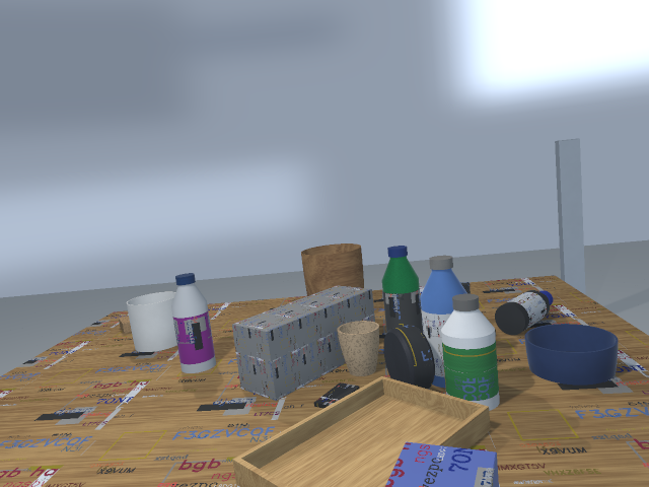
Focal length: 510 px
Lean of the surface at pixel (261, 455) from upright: 1 deg
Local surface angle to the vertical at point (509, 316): 0 deg
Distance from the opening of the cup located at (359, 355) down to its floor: 6.2 centimeters
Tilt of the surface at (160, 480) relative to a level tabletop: 0 deg
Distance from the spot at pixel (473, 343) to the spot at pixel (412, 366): 8.3 centimeters
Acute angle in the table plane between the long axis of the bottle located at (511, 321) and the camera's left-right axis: 44 deg
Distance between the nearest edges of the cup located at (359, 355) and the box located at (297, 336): 1.0 centimeters
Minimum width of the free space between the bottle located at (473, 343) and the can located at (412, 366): 1.2 centimeters
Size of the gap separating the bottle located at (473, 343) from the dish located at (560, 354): 7.4 centimeters
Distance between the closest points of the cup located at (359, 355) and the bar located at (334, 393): 3.5 centimeters
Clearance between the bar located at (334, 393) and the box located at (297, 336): 4.6 centimeters
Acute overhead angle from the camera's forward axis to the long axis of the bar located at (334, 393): 35 deg
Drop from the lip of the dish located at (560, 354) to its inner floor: 3.8 centimeters
